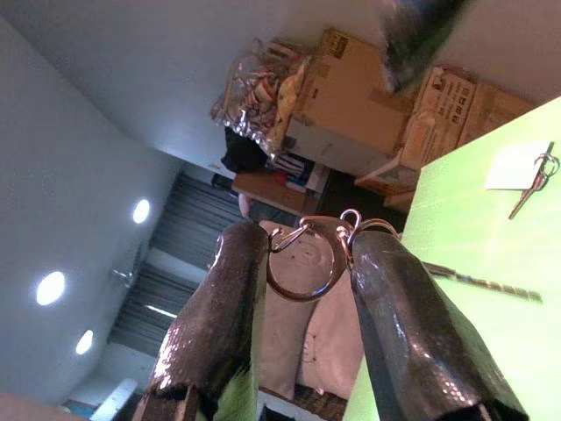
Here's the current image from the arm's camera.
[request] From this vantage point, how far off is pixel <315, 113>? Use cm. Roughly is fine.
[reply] 105 cm.
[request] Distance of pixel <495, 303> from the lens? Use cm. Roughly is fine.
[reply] 34 cm.
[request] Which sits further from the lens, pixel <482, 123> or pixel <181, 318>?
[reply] Pixel <482, 123>.
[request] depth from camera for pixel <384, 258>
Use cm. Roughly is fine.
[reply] 8 cm.
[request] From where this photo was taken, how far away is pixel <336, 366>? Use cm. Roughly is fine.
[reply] 82 cm.
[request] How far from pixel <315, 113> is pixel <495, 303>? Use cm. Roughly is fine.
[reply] 82 cm.
